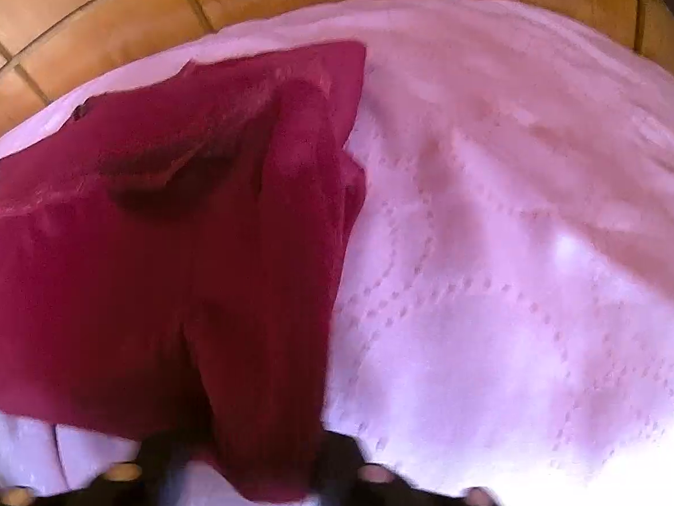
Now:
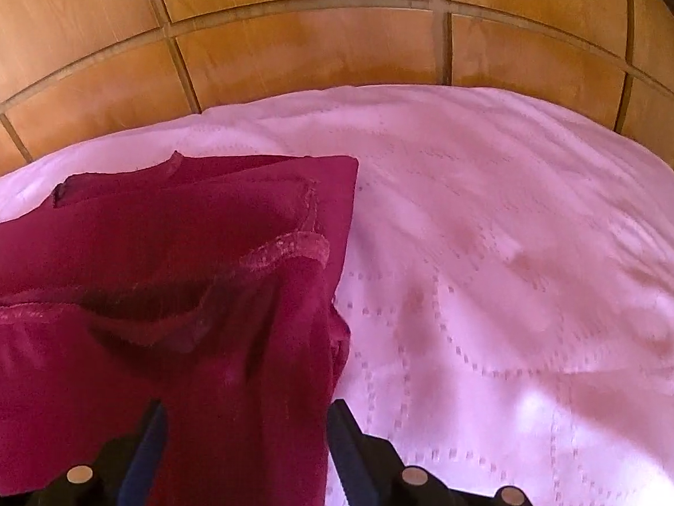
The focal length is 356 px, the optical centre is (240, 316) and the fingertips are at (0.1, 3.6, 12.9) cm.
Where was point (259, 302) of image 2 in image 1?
[262, 127]
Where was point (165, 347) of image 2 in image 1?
[177, 188]
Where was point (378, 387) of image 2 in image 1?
[400, 222]
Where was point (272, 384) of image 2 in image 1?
[276, 191]
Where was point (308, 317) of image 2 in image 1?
[310, 133]
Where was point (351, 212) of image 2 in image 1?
[362, 81]
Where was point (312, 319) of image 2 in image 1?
[315, 136]
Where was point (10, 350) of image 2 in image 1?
[31, 233]
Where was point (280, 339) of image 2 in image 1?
[282, 152]
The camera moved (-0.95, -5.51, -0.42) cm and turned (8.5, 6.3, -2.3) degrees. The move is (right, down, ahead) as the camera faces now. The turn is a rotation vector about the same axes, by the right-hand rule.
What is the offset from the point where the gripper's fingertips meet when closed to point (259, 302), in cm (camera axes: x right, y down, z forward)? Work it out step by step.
Same point in image 1: (262, 127)
Lens distortion: too large to triangulate
Depth by eye ~ 17.5 cm
Right of the camera = (x - centre x) * depth / focal length = (259 - 240) * 17.5 / 356 = 0.9 cm
Down from the camera = (y - centre y) * depth / focal length = (302 - 316) * 17.5 / 356 = -0.7 cm
From the fingertips = (right, down, depth) - fingertips = (0.9, -0.7, 17.5) - (0.1, 3.6, 12.9) = (0.8, -4.3, 4.6) cm
Between the fingers? no
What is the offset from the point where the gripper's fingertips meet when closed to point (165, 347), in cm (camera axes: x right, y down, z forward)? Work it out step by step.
Same point in image 1: (177, 188)
Lens distortion: small
Corrected for the turn = (177, 188) rotated by (-8.5, -6.3, 2.3) degrees = (143, 240)
Disparity in y = 240 - 347 = -107 px
Pixels from centre = 240 - 316 = -76 px
Depth = (focal length * move down - pixels from centre * move ahead) / disparity = (356 * (-5.51) - (-76) * (-0.42)) / (-107) = (-1961.56 - 31.92) / (-107) = -1993.48 / (-107) = 18.6 cm
Right of the camera = (x - centre x) * depth / focal length = (165 - 240) * 18.6 / 356 = -3.9 cm
Down from the camera = (y - centre y) * depth / focal length = (347 - 316) * 18.6 / 356 = 1.6 cm
From the fingertips = (right, down, depth) - fingertips = (-3.9, 1.6, 18.6) - (0.1, 3.6, 12.9) = (-4.0, -2.0, 5.7) cm
Between the fingers? no
